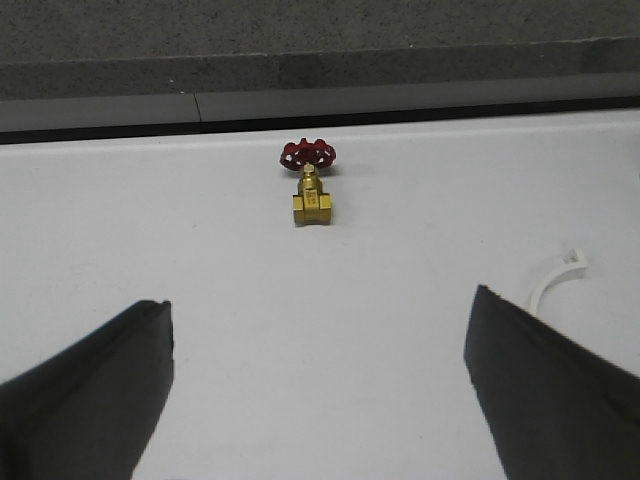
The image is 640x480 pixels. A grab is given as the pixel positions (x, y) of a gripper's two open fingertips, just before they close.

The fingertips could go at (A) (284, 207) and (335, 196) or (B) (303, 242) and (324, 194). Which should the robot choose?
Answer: A

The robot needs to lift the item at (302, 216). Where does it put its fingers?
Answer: [[281, 200], [341, 196]]

